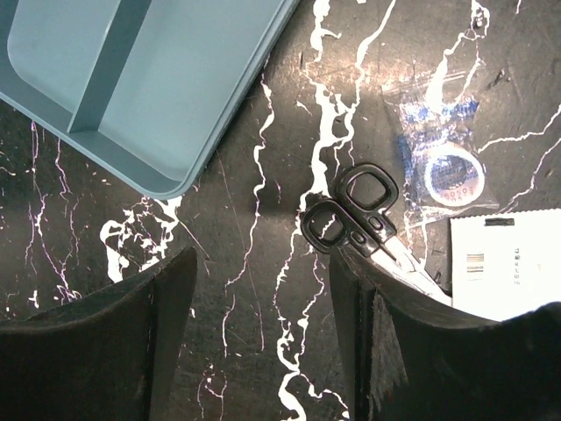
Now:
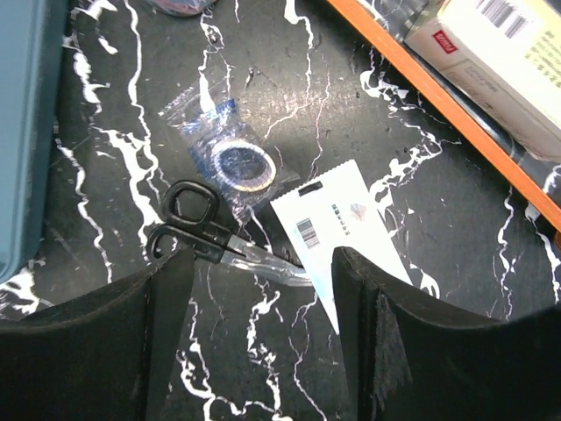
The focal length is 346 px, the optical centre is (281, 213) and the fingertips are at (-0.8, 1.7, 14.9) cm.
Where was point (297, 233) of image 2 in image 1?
[463, 262]
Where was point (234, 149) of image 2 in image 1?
[456, 157]
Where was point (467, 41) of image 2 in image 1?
out of view
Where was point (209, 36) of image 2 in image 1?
[474, 19]
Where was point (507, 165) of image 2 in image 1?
out of view
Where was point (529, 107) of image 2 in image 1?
out of view
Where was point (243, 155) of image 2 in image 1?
[461, 167]
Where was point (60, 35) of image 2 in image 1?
out of view
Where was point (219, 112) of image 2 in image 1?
[459, 113]
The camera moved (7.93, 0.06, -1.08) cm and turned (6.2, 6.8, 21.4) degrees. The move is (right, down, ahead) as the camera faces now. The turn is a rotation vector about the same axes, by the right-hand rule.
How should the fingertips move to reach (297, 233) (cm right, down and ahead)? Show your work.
Match in image 1: (463, 262)
Lens distortion: small
Corrected for the turn = (463, 262) rotated by (-6.2, -6.8, -21.4) degrees = (427, 236)
Shift in x = 427 - 297 = 130 px
Pixels from centre = 427 - 281 = 146 px
Depth = (focal length × move right - pixels from centre × move ahead) / shift = (346 × 7.93 - 146 × (-1.08)) / 130 = (2743.78 - (-157.68)) / 130 = 2901.46 / 130 = 22.3 cm
Right of the camera = (x - centre x) × depth / focal length = (297 - 281) × 22.3 / 346 = 1.0 cm
Down from the camera = (y - centre y) × depth / focal length = (233 - 213) × 22.3 / 346 = 1.3 cm
From the fingertips = (right, down, depth) - fingertips = (1.0, 1.3, 22.3) - (-0.8, 1.7, 14.9) = (1.8, -0.4, 7.4) cm
If I closed now, would that point be between the fingertips? no
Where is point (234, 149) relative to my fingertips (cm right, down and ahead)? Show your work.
Match in image 1: (456, 157)
Lens distortion: small
Corrected for the turn = (456, 157) rotated by (-6.2, -6.8, -21.4) degrees = (382, 147)
Shift in x = 382 - 234 = 148 px
Pixels from centre = 382 - 281 = 101 px
Depth = (focal length × move right - pixels from centre × move ahead) / shift = (346 × 7.93 - 101 × (-1.08)) / 148 = (2743.78 - (-109.08)) / 148 = 2852.86 / 148 = 19.3 cm
Right of the camera = (x - centre x) × depth / focal length = (234 - 281) × 19.3 / 346 = -2.6 cm
Down from the camera = (y - centre y) × depth / focal length = (149 - 213) × 19.3 / 346 = -3.6 cm
From the fingertips = (right, down, depth) - fingertips = (-2.6, -3.6, 19.3) - (-0.8, 1.7, 14.9) = (-1.8, -5.3, 4.4) cm
If I closed now, would that point be between the fingertips? no
